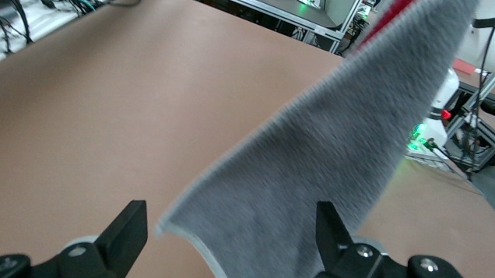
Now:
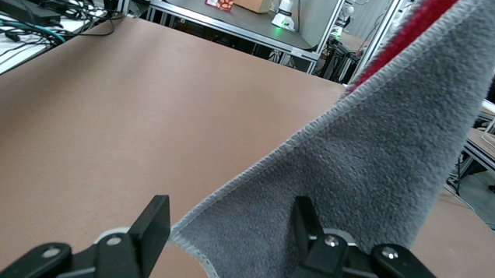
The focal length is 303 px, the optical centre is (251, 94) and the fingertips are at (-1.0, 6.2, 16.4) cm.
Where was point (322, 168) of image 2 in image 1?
[307, 138]
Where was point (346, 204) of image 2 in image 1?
[327, 167]
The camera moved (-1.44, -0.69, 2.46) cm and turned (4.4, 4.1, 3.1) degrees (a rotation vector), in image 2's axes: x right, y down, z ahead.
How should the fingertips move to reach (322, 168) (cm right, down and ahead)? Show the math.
Match in image 1: (307, 138)
Lens distortion: small
With the camera's turn undone = (307, 138) rotated by (-4.4, -4.1, -3.1) degrees = (288, 159)
Disparity in x = 288 - 322 = -34 px
Pixels from centre = 288 - 251 = 37 px
Depth = (focal length × move right - pixels from centre × move ahead) / disparity = (303 × (-1.44) - 37 × 2.46) / (-34) = (-436.32 - 91.02) / (-34) = -527.34 / (-34) = 15.5 cm
Right of the camera = (x - centre x) × depth / focal length = (322 - 251) × 15.5 / 303 = 3.6 cm
Down from the camera = (y - centre y) × depth / focal length = (168 - 94) × 15.5 / 303 = 3.8 cm
From the fingertips = (right, down, depth) - fingertips = (3.6, 3.8, 15.5) - (-1.0, 6.2, 16.4) = (4.6, -2.4, -0.9) cm
Is that point where the fingertips would close? no
